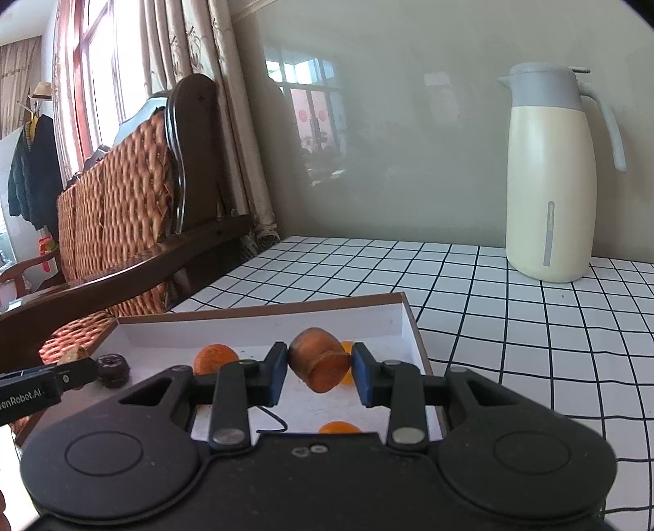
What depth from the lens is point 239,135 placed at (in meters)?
0.579

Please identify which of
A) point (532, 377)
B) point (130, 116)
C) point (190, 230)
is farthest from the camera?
point (130, 116)

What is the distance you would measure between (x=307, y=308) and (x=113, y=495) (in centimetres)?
24.8

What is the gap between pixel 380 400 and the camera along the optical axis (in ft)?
0.305

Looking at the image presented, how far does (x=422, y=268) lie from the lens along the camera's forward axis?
403 mm

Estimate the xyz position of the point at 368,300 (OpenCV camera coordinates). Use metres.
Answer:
(0.041, 0.020, 0.269)

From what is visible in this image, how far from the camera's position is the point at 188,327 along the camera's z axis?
299mm

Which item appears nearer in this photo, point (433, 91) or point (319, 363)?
point (319, 363)

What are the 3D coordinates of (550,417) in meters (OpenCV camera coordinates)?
(0.056, 0.034, 0.053)

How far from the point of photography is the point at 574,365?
0.615 feet

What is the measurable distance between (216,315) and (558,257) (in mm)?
393

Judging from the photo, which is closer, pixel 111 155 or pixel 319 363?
pixel 319 363

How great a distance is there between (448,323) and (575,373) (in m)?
0.141

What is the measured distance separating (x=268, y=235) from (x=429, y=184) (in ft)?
1.200

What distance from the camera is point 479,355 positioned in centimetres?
23.5

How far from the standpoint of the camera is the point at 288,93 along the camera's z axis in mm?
531

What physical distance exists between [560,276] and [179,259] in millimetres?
570

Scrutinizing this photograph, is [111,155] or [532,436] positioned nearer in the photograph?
[532,436]

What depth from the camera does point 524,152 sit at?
27.8 cm

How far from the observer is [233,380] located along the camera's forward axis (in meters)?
0.082

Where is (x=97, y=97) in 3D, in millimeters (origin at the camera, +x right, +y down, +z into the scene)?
(-1296, -1049, 1164)

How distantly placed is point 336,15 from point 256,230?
489mm

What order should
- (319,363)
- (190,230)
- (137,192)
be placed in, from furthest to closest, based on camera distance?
(137,192), (190,230), (319,363)
